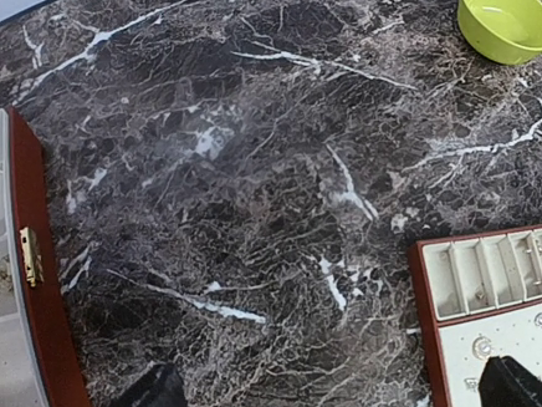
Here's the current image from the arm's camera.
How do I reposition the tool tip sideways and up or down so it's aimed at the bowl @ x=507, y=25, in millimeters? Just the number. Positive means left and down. -200, -50
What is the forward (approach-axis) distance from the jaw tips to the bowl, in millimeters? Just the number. 397
